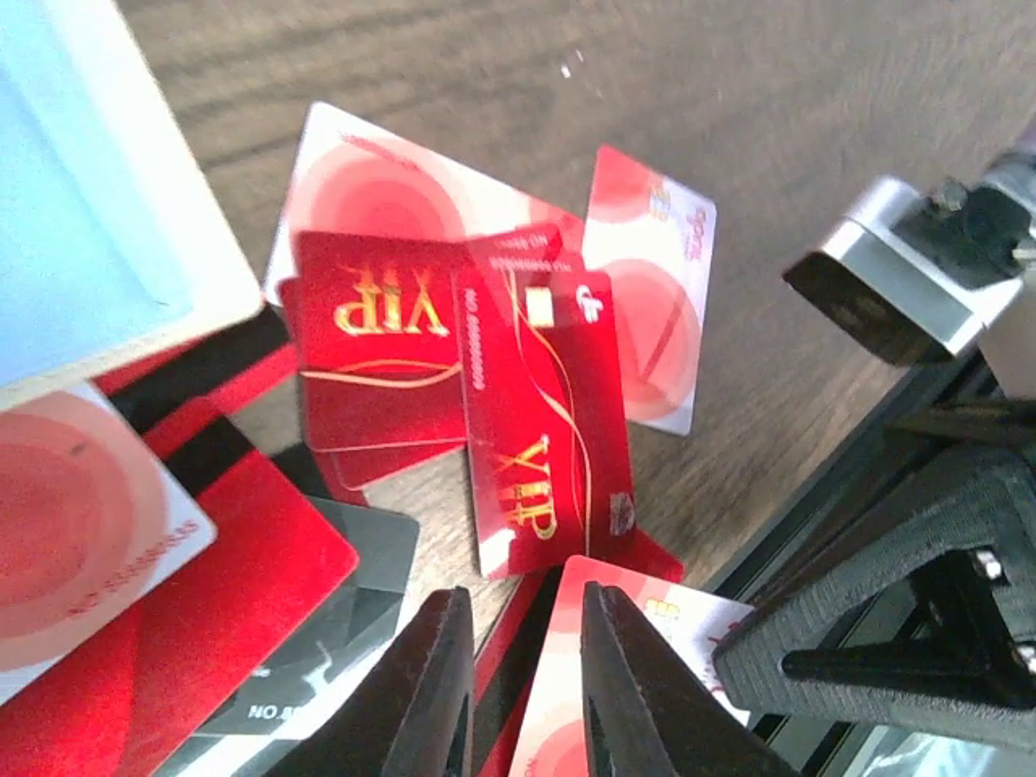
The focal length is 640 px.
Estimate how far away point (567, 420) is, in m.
0.19
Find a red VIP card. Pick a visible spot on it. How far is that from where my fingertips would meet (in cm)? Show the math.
Where the fingertips would meet: at (528, 625), depth ≈ 9.5 cm
Red VIP card: at (547, 449), depth ≈ 18.4 cm
Forward = object depth − fingertip depth = 18.4 − 9.5 = 8.9 cm
Right of the fingertips ≈ 0.6 cm
Down from the fingertips ≈ -1.9 cm
Total distance = √(forward² + right² + down²) = √(8.9² + 0.6² + (-1.9)²) = 9.1 cm
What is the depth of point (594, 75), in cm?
20.7
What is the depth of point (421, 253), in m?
0.17
